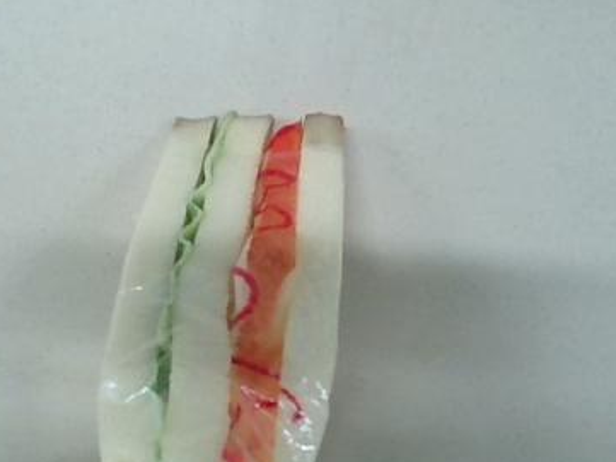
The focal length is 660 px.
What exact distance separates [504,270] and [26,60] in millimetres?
150

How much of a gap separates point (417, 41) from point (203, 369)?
0.378ft

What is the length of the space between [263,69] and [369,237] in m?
0.057

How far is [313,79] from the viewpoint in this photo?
0.191 meters

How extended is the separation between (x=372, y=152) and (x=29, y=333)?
115mm

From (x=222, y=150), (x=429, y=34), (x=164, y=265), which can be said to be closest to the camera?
(x=164, y=265)

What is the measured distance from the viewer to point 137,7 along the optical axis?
0.602 feet

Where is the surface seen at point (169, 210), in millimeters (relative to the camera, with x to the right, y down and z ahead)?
(-32, -5, 153)

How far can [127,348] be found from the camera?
0.423 ft

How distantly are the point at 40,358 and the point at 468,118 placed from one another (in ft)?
0.477

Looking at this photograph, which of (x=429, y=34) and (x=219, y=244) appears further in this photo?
(x=429, y=34)

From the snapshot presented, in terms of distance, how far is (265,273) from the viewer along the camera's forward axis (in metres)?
0.139

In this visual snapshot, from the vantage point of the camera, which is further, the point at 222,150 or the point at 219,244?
the point at 222,150

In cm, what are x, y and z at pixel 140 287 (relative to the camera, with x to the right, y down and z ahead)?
(-3.5, 1.2, 13.7)

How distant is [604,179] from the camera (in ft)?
0.670

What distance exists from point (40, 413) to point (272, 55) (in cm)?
12.8

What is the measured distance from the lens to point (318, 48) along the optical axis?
0.625 feet

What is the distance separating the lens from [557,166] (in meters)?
0.202

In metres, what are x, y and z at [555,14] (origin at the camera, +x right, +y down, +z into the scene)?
(0.068, -0.059, 0.196)

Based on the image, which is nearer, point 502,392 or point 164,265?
point 164,265

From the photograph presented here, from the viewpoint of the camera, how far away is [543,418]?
8.39 inches

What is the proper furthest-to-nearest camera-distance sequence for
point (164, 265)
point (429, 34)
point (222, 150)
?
point (429, 34) > point (222, 150) > point (164, 265)

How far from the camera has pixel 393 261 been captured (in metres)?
0.201
